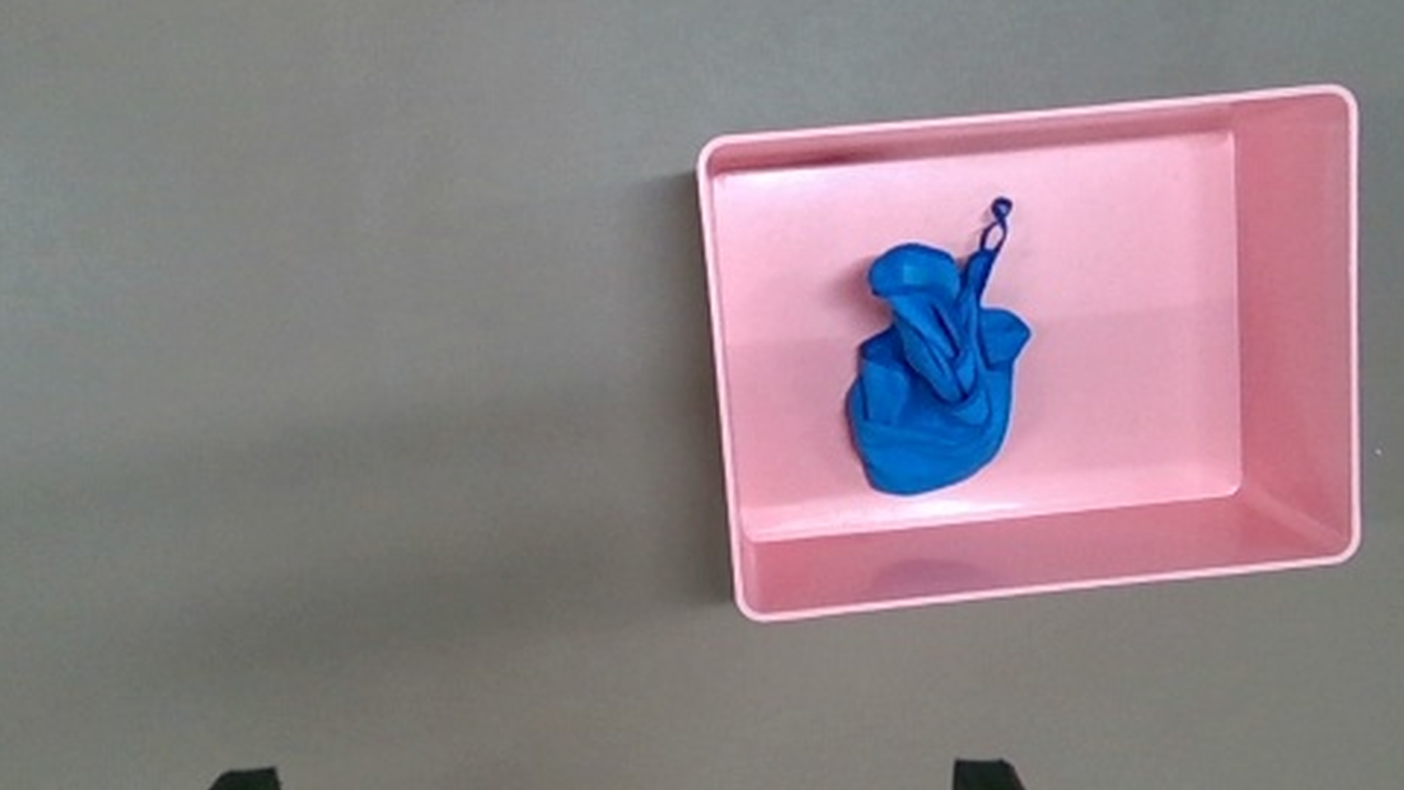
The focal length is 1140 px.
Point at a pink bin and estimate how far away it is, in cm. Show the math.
Position in the image: (1177, 267)
Edges: (718, 380), (1356, 327)
Apparent size = √((1356 - 718)² + (380 - 327)²) = 640 px
Real size ≈ 33.5 cm
Depth = focal length × real size / apparent size = 1140 × 33.5 / 640 = 59.7 cm
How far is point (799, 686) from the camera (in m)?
0.684
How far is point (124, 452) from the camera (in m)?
0.652
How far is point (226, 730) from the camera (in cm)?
68.0
